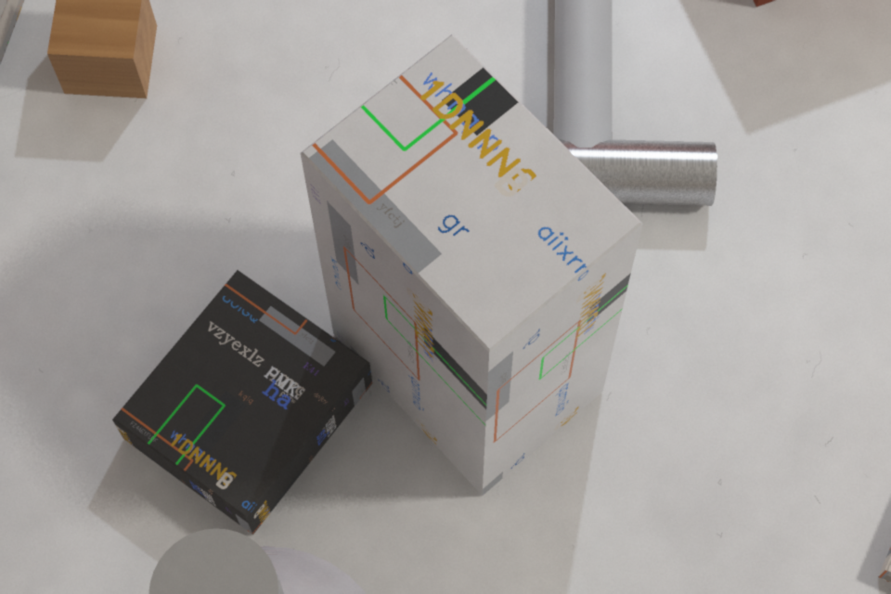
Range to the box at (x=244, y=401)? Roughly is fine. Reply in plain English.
The camera sees the box at (x=244, y=401) at a depth of 73 centimeters.

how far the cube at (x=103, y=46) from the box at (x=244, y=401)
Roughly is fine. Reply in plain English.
The direct distance between the cube at (x=103, y=46) and the box at (x=244, y=401) works out to 17 centimeters.

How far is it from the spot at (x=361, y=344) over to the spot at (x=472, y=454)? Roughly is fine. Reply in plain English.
The vector from the spot at (x=361, y=344) to the spot at (x=472, y=454) has a length of 7 centimeters.

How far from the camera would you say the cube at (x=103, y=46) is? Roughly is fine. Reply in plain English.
The distance from the camera to the cube at (x=103, y=46) is 78 centimeters.

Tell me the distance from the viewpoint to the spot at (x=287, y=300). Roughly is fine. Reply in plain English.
In this image, the depth of the spot at (x=287, y=300) is roughly 77 centimeters.

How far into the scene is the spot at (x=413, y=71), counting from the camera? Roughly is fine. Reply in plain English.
The range from the camera to the spot at (x=413, y=71) is 61 centimeters.

